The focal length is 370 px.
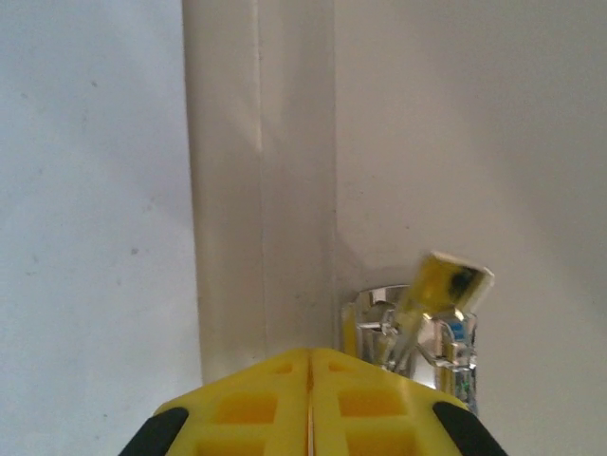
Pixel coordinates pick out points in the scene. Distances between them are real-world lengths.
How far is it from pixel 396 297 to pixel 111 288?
84 mm

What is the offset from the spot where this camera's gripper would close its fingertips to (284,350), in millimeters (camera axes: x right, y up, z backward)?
(-8, -2, -19)

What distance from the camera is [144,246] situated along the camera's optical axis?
0.350 feet

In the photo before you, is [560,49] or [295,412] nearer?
[295,412]

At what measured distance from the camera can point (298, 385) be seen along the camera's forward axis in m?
0.071

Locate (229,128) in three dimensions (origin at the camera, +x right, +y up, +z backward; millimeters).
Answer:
(-21, 28, -105)

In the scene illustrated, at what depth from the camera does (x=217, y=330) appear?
11.1cm

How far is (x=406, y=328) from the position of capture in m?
0.106

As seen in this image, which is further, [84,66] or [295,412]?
[84,66]

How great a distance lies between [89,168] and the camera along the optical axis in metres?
0.104

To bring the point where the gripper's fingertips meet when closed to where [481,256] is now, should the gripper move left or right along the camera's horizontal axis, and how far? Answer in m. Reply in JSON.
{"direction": "right", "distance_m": 0.053}

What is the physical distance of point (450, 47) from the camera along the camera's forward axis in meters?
0.107

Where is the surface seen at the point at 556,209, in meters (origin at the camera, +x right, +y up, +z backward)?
(0.078, 0.006, -0.114)

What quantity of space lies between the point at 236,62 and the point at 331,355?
8.1 centimetres

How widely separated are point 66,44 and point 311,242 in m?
0.086

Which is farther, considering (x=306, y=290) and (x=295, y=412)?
(x=306, y=290)

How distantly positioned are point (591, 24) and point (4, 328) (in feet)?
0.633

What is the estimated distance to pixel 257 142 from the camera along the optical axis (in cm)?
10.6

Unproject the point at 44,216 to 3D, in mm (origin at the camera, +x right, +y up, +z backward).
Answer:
(-73, 3, -104)

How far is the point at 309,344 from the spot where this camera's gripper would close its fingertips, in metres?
0.019

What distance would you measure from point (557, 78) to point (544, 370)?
0.091 meters

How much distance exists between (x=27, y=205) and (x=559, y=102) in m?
0.157

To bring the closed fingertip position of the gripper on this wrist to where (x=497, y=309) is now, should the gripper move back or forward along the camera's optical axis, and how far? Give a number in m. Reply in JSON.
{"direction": "forward", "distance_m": 0.023}

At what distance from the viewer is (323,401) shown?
65mm

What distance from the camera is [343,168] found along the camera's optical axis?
0.108 metres
